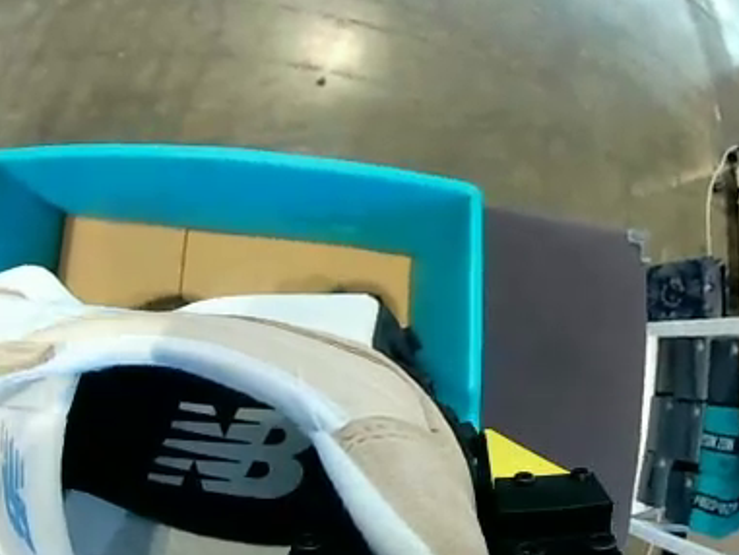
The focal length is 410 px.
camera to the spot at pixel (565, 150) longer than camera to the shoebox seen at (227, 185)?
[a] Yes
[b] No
a
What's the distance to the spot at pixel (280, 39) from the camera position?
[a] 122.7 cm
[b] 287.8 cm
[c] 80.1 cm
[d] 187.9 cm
a
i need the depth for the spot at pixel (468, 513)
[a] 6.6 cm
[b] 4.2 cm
a
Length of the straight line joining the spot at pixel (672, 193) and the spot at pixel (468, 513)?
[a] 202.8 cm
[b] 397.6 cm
a
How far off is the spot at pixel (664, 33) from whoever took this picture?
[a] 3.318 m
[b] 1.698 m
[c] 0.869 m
b
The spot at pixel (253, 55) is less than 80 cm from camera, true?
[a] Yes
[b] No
b
